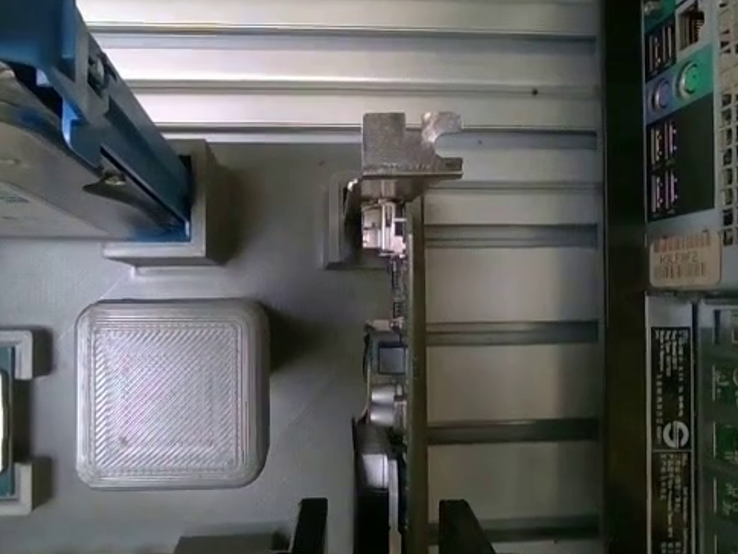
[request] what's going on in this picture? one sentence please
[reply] a gripper is over an upright circuit card with a metal bracket, with a grey fixture and a blue-framed part on the left and the ports of a computer on the right.
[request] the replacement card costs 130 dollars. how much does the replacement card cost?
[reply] 130 dollars
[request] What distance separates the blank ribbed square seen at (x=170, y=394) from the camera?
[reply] In camera coordinates, the blank ribbed square seen at (x=170, y=394) has a depth of 86 millimetres.
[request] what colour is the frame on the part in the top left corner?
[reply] it's blue
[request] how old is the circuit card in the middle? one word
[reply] unknown
